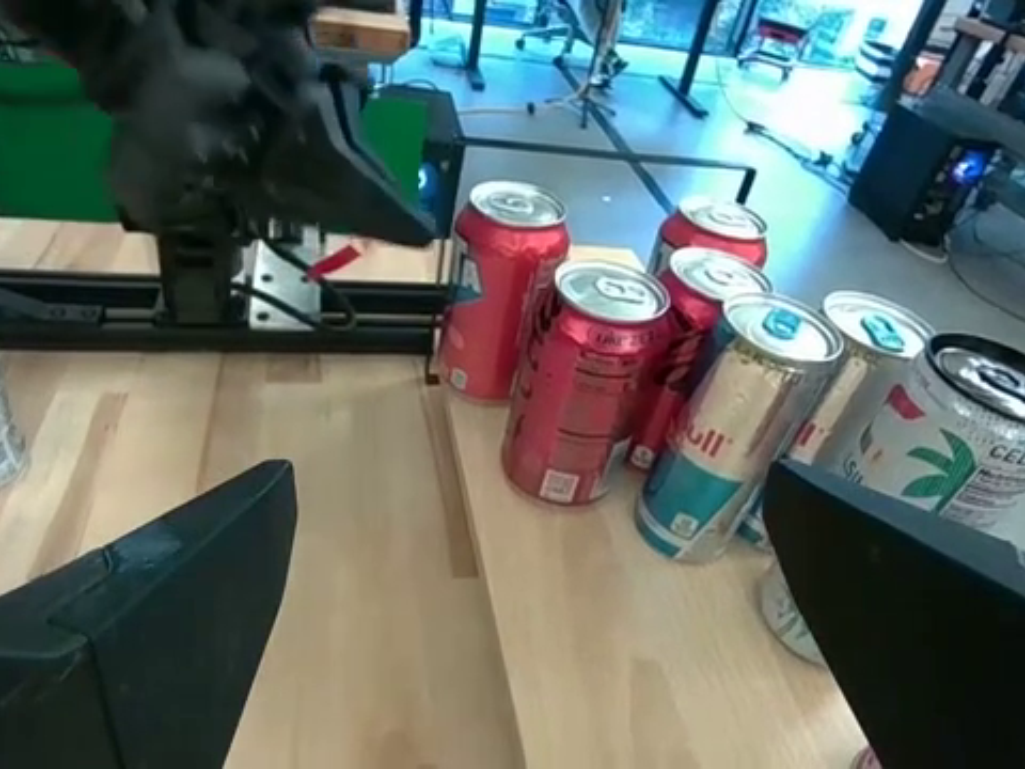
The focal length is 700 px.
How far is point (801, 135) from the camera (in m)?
3.928
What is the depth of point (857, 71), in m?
4.678
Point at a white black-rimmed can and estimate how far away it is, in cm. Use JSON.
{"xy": [968, 434], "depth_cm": 23.5}
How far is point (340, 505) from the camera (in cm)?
41.2
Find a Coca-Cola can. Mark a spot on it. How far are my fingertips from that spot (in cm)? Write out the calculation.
Where the fingertips would meet: pixel (549, 495), depth ≈ 10.9 cm
Coca-Cola can: pixel (598, 327), depth ≈ 30.5 cm
Forward = object depth − fingertip depth = 30.5 − 10.9 = 19.6 cm
Right of the fingertips ≈ 4.1 cm
Down from the fingertips ≈ -4.0 cm
Straight-line distance = √(forward² + right² + down²) = √(19.6² + 4.1² + (-4.0)²) = 20.4 cm
